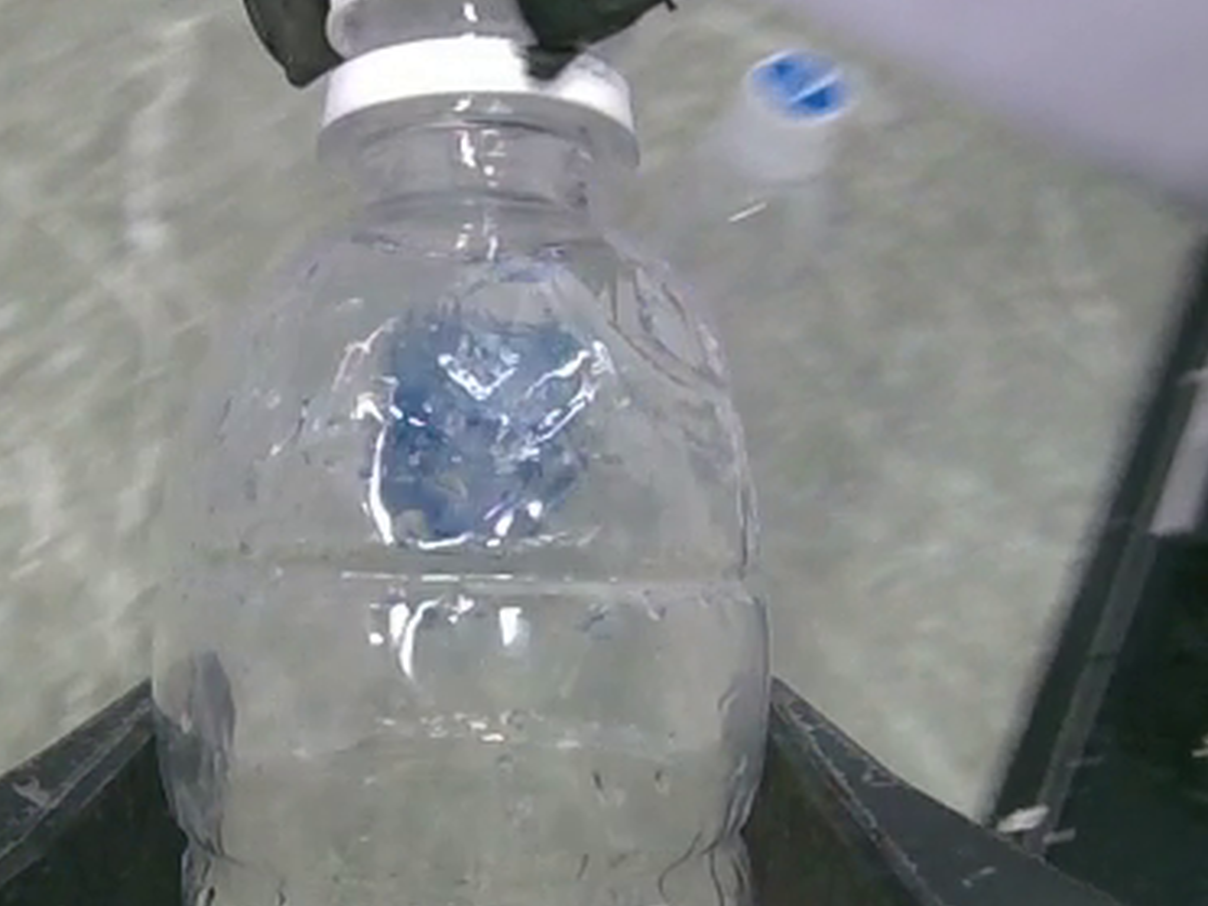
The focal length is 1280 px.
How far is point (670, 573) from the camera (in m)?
0.11
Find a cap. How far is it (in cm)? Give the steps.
Position in the image: (780, 128)
Edge pixels: (763, 175), (806, 53)
Apparent size = √((806 − 763)² + (175 − 53)²) = 129 px
True size ≈ 3.7 cm
Depth = focal length × true size ÷ apparent size = 1280 × 3.7 ÷ 129 = 36.7 cm
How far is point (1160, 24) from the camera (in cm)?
68.8
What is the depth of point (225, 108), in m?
0.62
